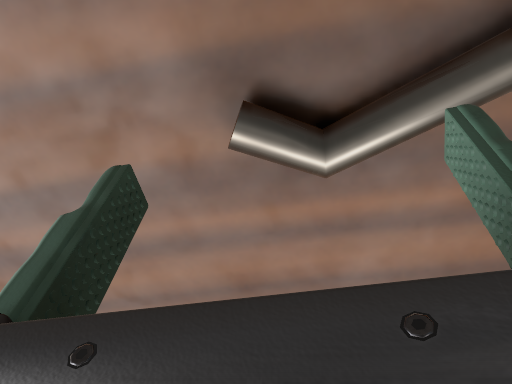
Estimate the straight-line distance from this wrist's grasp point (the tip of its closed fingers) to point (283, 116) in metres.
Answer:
0.048

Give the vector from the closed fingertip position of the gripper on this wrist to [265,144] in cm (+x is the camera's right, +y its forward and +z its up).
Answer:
(-0.5, 3.7, 1.0)

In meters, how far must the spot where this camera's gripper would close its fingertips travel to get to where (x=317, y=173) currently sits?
0.051

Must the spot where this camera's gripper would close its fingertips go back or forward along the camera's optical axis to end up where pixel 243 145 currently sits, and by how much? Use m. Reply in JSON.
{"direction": "forward", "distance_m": 0.038}

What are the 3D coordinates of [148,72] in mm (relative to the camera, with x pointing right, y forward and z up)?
(-51, 198, 56)

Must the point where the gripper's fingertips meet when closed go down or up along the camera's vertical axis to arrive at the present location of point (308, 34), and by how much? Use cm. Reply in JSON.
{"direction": "up", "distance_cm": 5.8}

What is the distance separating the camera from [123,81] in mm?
201

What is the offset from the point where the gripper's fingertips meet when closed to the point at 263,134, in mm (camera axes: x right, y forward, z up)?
(-6, 35, 15)

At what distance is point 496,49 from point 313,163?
85mm

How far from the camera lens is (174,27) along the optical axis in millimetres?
186

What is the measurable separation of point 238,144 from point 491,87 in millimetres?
106

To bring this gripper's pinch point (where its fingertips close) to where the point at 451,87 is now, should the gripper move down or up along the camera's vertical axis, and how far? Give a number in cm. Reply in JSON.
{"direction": "up", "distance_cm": 3.2}

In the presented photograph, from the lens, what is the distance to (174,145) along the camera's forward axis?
0.218 meters

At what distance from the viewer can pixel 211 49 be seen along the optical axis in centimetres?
19.0

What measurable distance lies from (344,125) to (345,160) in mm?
16

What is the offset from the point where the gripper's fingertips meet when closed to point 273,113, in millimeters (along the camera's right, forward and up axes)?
(-1, 40, 25)

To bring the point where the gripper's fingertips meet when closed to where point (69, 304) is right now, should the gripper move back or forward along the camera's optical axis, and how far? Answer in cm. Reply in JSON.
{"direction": "back", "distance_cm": 4.1}

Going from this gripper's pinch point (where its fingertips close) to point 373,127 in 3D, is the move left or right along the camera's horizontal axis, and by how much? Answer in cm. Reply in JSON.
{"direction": "right", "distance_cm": 4.2}

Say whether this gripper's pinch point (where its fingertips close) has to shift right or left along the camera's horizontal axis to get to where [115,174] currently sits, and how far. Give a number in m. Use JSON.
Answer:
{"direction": "left", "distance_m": 0.060}

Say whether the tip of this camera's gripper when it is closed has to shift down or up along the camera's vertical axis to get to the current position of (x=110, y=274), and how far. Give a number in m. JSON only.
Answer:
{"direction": "down", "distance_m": 0.037}
